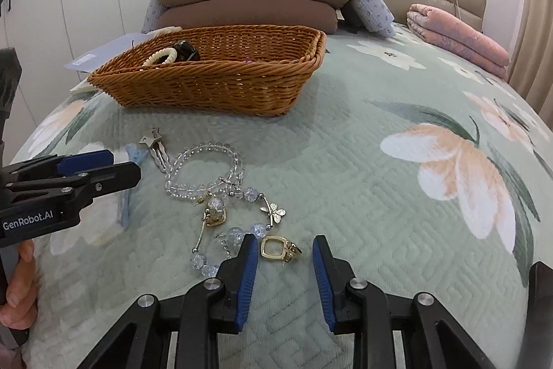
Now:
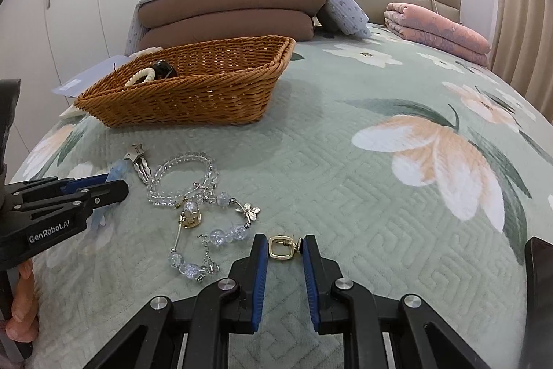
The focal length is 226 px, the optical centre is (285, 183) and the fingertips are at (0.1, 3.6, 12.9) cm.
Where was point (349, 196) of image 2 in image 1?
[376, 203]
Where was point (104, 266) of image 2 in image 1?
[115, 258]
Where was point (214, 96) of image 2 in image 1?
[243, 84]
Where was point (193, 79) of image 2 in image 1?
[222, 65]
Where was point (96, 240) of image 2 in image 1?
[107, 229]
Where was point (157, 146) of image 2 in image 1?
[177, 131]
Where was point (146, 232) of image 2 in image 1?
[164, 226]
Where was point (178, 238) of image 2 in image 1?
[201, 237]
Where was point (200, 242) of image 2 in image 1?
[221, 241]
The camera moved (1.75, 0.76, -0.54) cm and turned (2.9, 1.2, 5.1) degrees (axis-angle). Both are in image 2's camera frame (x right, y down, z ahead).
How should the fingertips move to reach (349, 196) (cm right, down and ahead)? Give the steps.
Match in image 1: (376, 203)
Lens distortion: too large to triangulate
Depth ≈ 15.5 cm
Right of the camera = (x − centre x) × depth ÷ focal length = (349 − 285) × 15.5 ÷ 226 = 4.4 cm
Down from the camera = (y − centre y) × depth ÷ focal length = (196 − 183) × 15.5 ÷ 226 = 0.9 cm
From the fingertips = (right, down, depth) − fingertips = (4.4, 0.9, 15.5) − (0.1, 3.6, 12.9) = (4.3, -2.7, 2.6) cm
Between the fingers? no
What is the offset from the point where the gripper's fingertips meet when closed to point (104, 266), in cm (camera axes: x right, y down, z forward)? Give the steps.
Match in image 1: (115, 258)
Lens distortion: large, but it has little effect on this depth
Corrected for the turn = (115, 258) rotated by (-2.9, -1.2, -5.1) degrees = (112, 288)
Parallax in y = 288 − 266 = 22 px
Pixels from centre = 288 − 183 = 105 px
Depth = (focal length × move down − pixels from centre × move ahead) ÷ parallax = (226 × 0.76 − 105 × (-0.54)) ÷ 22 = (171.76 − (-56.7)) ÷ 22 = 228.46 ÷ 22 = 10.4 cm
Right of the camera ≈ -11.8 cm
Down from the camera ≈ 5.3 cm
From the fingertips = (right, down, depth) − fingertips = (-11.8, 5.3, 10.4) − (0.1, 3.6, 12.9) = (-11.9, 1.7, -2.5) cm
Between the fingers? no
